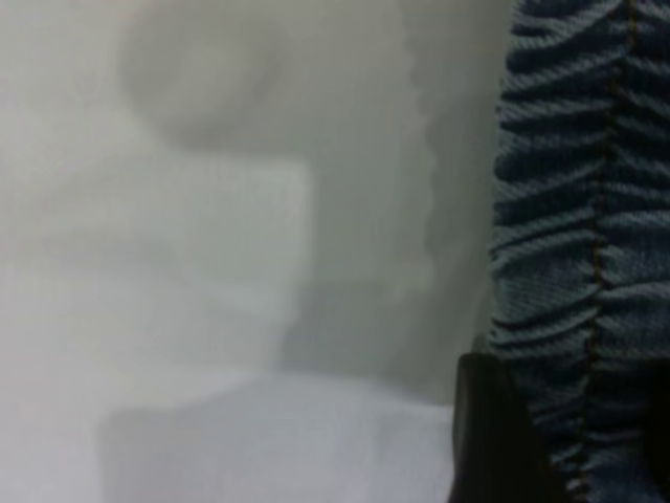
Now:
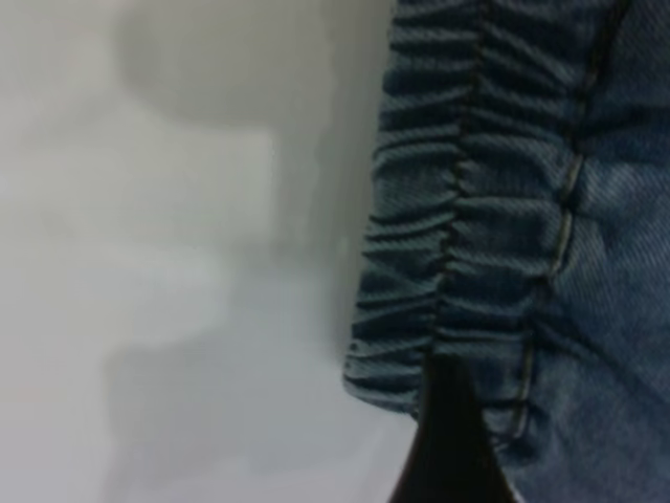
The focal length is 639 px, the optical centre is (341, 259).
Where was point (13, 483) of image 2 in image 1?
out of view
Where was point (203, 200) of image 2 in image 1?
[227, 258]
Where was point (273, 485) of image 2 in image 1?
out of view
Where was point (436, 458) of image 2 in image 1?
on the gripper
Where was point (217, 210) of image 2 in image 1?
[242, 270]
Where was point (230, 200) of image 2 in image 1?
[258, 259]
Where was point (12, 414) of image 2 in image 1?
out of view
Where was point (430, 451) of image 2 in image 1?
on the gripper
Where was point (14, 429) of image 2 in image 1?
out of view
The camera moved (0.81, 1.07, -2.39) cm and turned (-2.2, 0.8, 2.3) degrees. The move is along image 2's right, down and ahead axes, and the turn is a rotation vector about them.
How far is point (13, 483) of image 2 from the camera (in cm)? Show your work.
In image 1: out of view, so can't triangulate
Estimated depth ≈ 17.8 cm
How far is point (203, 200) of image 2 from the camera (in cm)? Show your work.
In image 1: (227, 258)
Lens distortion: small
Without the rotation = (227, 258) rotated by (2.2, -0.8, -2.3) degrees = (217, 238)
Parallax in y = 238 - 200 = 38 px
Pixels from centre = 238 - 259 = -21 px
Depth = (focal length · move down - pixels from centre · move ahead) / parallax = (639 · 1.07 - (-21) · (-2.39)) / 38 = (683.73 - 50.19) / 38 = 633.54 / 38 = 16.7 cm
